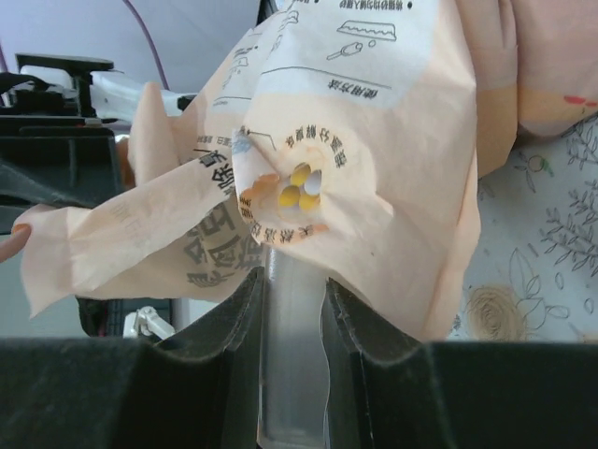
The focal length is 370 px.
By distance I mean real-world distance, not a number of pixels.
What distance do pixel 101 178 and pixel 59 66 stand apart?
0.438m

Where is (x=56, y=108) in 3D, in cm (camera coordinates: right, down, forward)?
(-21.9, -10.8, 32.8)

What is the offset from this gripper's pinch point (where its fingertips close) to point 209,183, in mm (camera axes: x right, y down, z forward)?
(-37, -38, 7)

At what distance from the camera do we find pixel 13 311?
2.451 meters

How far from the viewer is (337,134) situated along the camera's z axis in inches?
4.57

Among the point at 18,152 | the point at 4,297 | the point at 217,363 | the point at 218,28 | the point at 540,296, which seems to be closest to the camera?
the point at 217,363

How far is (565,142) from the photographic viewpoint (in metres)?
0.166

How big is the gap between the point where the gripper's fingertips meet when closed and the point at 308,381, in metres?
0.045

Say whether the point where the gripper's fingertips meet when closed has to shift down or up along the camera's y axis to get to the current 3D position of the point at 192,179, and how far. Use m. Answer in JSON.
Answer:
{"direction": "up", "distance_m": 0.040}

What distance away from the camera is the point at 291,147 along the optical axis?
0.416 ft

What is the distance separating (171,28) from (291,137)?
684 mm

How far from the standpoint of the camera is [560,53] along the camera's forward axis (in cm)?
13.1

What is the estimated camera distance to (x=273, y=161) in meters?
0.131

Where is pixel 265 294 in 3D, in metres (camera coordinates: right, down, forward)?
(-0.011, 0.022, 0.125)

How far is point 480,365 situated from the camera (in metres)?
0.032

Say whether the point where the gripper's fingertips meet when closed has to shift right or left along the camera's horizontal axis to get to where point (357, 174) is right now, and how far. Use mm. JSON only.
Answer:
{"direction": "right", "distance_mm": 19}

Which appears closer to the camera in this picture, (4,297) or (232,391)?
(232,391)

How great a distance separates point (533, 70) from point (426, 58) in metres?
0.051

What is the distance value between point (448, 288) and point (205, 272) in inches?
4.61

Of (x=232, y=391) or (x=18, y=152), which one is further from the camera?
(x=18, y=152)

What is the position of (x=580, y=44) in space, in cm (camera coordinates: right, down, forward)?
(10.0, -6.5, 12.9)

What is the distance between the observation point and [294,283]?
122 millimetres

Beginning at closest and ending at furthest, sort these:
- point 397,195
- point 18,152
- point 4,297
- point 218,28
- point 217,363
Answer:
point 217,363 < point 397,195 < point 18,152 < point 218,28 < point 4,297

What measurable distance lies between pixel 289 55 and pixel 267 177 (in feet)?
0.154

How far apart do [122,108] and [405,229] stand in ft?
1.763

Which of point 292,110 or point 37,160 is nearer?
point 292,110

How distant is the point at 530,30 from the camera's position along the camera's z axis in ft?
0.429
